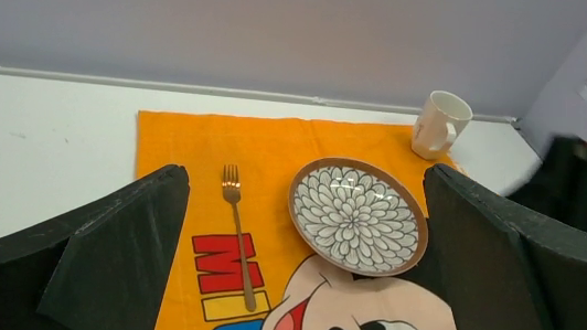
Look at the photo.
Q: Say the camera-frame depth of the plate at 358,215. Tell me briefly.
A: 0.626 metres.
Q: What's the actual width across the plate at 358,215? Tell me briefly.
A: Roughly 0.204 metres.
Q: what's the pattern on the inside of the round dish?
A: it has a flower-like pattern of layered white petals with dark outlines.
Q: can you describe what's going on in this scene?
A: a white surface has a bright orange cloth with a cartoon print laid over it, with a fork and a patterned dish on top. a white mug sits near the back right corner of the cloth. two dark gripper fingers reach in from the left and right sides.
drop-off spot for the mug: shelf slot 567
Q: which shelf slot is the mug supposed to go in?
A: the mug should go in shelf slot 567.
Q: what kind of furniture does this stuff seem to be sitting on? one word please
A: table
